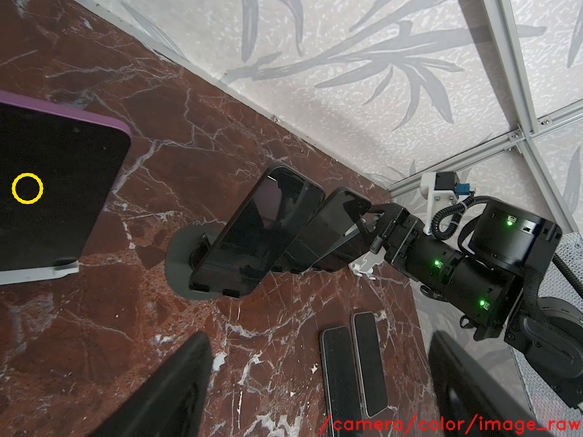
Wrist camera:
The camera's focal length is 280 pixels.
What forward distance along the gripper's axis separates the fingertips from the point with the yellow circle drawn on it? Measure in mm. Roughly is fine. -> 86 millimetres.
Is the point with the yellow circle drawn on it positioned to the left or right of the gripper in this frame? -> Left.
